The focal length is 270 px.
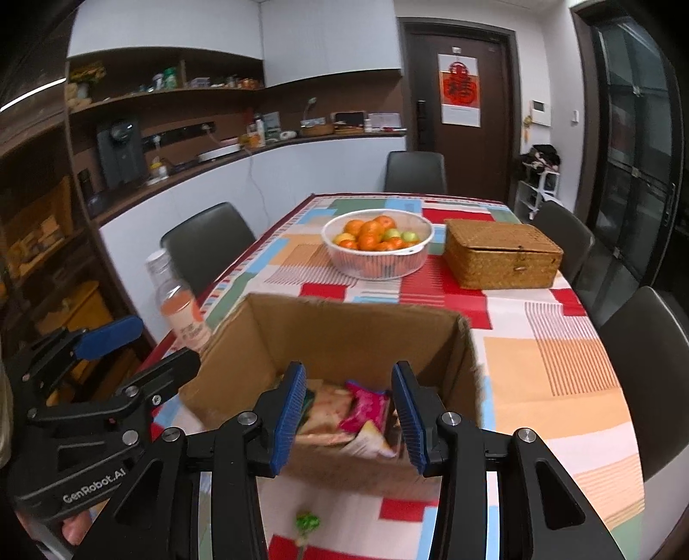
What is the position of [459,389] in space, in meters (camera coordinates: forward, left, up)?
(0.220, -0.102, -0.085)

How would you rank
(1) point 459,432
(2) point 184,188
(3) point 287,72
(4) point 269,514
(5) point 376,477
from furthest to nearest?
(3) point 287,72 → (2) point 184,188 → (4) point 269,514 → (5) point 376,477 → (1) point 459,432

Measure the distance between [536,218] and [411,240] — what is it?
57.5 cm

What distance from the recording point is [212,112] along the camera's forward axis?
4.645ft

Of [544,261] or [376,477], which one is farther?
[544,261]

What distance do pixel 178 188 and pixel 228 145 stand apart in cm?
51.8

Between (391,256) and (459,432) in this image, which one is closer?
(459,432)

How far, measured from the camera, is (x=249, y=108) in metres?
1.799

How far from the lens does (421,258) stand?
0.555m

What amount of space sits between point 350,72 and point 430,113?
2.633ft

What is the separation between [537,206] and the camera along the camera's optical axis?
62.16 inches

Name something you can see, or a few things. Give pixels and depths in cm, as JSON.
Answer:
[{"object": "lidded wicker box", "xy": [502, 254], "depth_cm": 44.9}, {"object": "small green wrapped candy", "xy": [307, 521], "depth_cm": 19.3}, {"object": "open cardboard box", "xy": [345, 332], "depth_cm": 28.0}]

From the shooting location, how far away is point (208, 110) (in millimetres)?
1362

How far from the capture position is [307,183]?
195.6 cm

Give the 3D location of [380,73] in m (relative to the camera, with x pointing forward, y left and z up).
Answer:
(1.483, -0.247, 1.711)

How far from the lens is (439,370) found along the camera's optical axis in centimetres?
28.4

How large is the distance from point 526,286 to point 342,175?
1.705 meters

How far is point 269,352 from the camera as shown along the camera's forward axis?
13.29 inches
